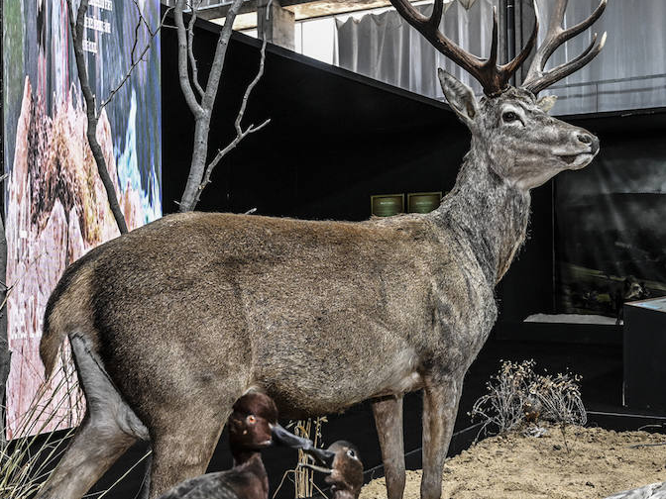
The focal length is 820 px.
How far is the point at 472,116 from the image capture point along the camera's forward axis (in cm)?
217

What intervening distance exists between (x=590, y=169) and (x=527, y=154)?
388 inches

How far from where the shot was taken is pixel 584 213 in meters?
11.3

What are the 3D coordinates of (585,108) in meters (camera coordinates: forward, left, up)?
(11.52, -3.63, 2.03)

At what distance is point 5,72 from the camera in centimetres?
387

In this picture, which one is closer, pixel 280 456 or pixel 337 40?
pixel 280 456

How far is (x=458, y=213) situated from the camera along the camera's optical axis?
211 centimetres

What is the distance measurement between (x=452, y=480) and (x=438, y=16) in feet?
9.25

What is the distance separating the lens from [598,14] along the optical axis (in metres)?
2.44

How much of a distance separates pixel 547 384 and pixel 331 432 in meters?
1.58

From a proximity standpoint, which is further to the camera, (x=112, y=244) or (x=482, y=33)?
(x=482, y=33)

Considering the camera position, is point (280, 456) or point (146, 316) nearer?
point (146, 316)

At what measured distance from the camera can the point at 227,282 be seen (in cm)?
154

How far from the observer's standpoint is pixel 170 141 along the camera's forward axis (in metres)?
9.04

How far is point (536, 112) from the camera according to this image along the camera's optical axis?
208 centimetres

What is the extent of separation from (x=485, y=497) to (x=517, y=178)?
2.31 m

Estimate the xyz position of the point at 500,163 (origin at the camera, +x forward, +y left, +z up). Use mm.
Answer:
(2102, -439, 223)

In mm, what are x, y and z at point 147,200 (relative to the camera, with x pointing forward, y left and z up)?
(4528, 996, 264)

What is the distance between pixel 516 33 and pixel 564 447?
7469mm

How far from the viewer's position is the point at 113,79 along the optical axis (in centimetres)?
421

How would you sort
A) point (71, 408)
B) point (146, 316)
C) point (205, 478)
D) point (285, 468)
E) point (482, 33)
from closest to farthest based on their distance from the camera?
1. point (205, 478)
2. point (146, 316)
3. point (71, 408)
4. point (285, 468)
5. point (482, 33)

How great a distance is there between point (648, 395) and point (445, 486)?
228 centimetres

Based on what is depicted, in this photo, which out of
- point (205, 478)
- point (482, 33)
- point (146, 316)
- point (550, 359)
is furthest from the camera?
point (482, 33)
